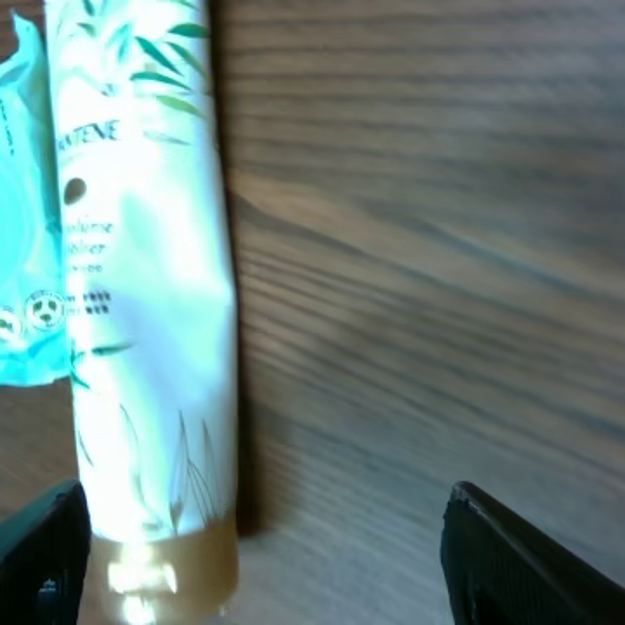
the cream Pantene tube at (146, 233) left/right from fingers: 1.3 inches to the left
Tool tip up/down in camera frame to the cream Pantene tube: Up
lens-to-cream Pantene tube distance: 6.3 inches
